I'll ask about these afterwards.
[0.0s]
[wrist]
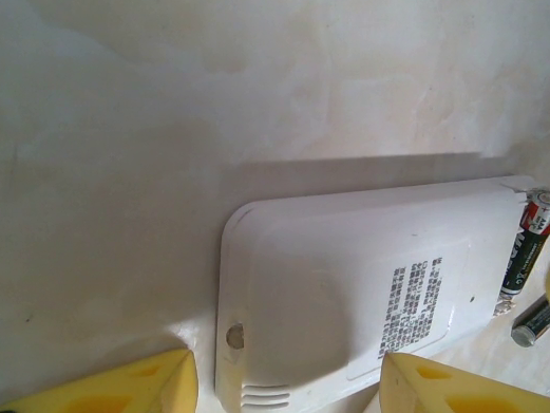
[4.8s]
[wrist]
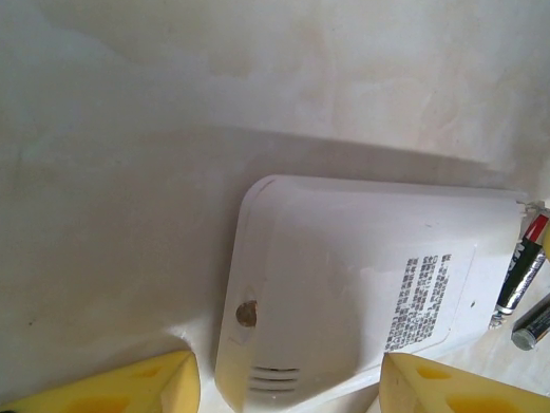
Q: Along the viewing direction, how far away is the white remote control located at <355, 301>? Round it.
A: Approximately 0.09 m.
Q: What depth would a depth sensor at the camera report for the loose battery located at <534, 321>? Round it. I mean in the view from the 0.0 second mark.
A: Maybe 0.20 m.
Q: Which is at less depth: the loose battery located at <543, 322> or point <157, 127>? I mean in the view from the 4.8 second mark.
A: Point <157, 127> is the nearer one.
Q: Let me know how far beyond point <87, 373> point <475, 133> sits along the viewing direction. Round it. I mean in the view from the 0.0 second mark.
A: Point <475, 133> is 0.05 m farther back.
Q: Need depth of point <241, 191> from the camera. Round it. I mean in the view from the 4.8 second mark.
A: It's about 0.09 m away.
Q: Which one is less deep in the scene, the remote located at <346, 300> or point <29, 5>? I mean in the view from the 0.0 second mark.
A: Point <29, 5> sits closer.
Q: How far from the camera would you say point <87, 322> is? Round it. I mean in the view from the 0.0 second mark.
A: The camera is 0.08 m from point <87, 322>.
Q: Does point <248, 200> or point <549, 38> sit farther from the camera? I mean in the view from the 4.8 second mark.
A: Point <549, 38>, it's more distant.
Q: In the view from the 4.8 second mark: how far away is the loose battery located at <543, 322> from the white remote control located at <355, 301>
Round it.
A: It's about 0.16 m.
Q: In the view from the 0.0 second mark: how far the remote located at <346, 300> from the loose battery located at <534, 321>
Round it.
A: It's about 0.16 m.
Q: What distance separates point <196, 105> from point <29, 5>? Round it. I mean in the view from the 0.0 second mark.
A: Approximately 0.03 m.
